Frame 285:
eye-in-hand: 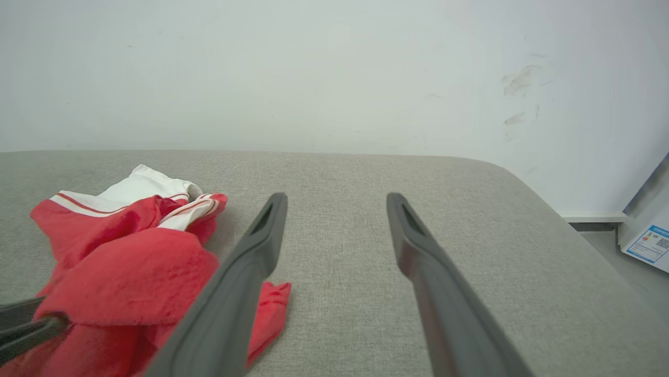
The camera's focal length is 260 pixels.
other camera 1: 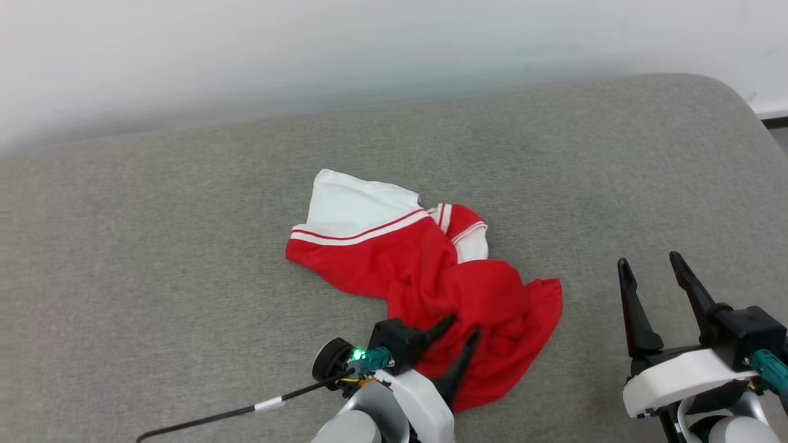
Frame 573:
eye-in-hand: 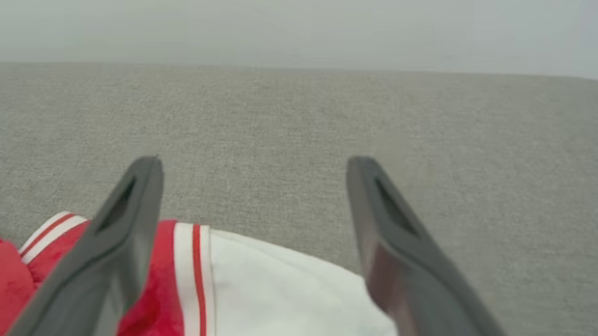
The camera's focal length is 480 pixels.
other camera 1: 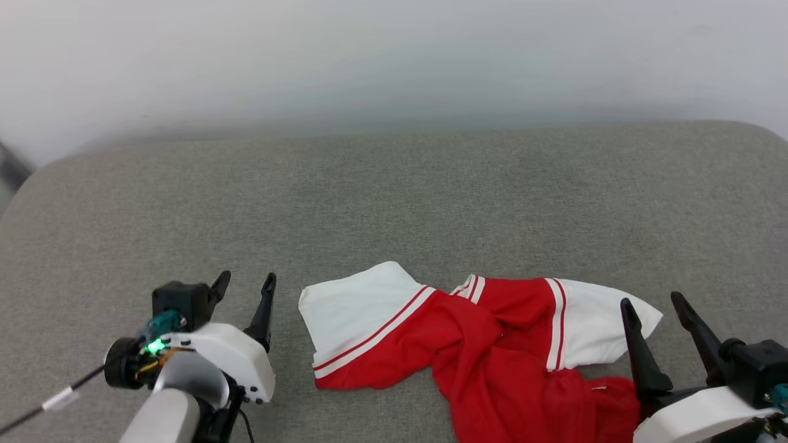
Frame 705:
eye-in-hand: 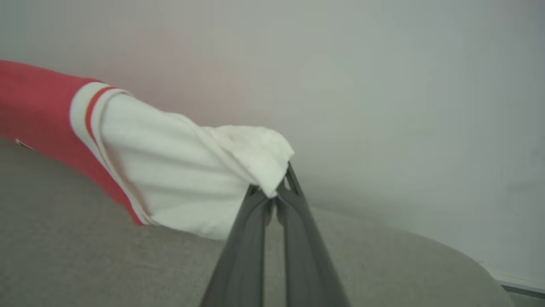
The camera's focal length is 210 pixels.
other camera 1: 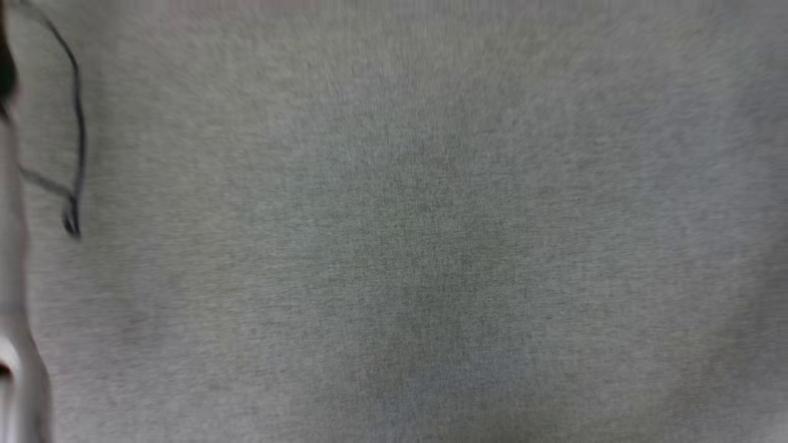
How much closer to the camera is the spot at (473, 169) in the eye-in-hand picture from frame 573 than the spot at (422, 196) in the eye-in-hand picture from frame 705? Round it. 0.06m
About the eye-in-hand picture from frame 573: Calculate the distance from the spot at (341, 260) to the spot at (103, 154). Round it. about 0.19m
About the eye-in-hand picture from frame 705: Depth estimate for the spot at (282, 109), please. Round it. about 0.33m
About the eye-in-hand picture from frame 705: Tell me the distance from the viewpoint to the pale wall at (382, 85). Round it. about 0.28m
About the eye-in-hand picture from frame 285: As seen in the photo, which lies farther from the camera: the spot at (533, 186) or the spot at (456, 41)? the spot at (533, 186)
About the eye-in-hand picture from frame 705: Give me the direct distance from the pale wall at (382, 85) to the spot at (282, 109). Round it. about 0.14m
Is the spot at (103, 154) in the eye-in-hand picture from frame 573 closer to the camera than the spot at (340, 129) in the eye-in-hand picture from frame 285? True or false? true
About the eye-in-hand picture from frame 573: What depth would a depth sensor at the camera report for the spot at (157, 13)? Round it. about 0.61m
